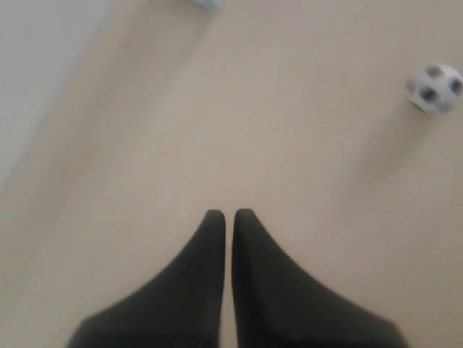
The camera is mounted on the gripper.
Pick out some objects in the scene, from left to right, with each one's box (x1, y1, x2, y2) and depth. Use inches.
white object: [0, 0, 118, 201]; 16.3 in
white object: [406, 64, 463, 115]; 9.5 in

